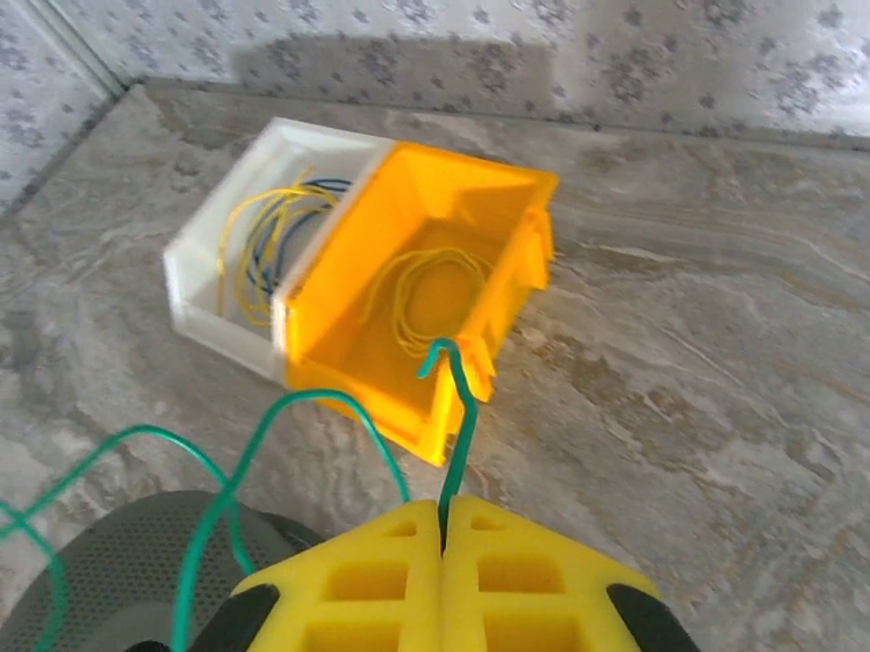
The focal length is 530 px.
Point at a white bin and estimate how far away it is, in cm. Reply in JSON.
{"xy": [288, 148], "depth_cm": 42.7}
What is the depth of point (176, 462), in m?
0.385
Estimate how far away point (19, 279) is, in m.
0.543
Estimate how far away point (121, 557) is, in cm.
28.4
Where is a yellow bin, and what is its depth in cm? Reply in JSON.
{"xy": [430, 200], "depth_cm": 39.7}
